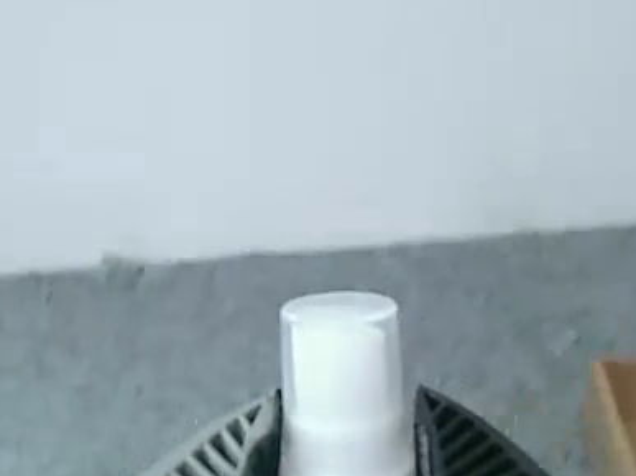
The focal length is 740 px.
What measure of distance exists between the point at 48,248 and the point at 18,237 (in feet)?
0.080

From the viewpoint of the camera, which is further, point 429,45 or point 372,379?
point 429,45

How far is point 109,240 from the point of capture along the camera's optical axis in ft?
2.066

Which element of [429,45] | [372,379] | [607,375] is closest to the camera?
[372,379]

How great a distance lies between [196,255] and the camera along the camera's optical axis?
2.086ft

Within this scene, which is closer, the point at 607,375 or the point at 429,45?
the point at 607,375

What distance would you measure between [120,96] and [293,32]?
136 millimetres

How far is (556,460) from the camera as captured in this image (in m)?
0.421

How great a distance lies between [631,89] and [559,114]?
0.179 feet

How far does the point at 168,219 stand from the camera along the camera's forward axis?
62.1 centimetres

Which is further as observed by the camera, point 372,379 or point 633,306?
point 633,306

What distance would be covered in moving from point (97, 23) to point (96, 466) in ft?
0.960

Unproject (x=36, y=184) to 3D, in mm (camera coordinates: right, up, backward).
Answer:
(-219, 41, -609)

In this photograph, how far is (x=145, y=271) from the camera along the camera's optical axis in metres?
0.597

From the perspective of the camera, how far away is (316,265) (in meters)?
0.577

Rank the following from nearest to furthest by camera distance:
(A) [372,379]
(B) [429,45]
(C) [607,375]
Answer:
(A) [372,379] < (C) [607,375] < (B) [429,45]

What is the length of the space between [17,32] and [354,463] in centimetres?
49.8

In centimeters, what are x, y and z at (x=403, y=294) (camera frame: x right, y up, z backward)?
(6.3, -4.2, -54.2)

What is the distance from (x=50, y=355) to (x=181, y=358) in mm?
88

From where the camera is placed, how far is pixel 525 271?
0.546 m

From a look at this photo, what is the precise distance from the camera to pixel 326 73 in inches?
21.54

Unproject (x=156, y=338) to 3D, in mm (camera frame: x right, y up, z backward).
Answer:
(-115, -73, -539)

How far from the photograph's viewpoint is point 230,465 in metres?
0.107
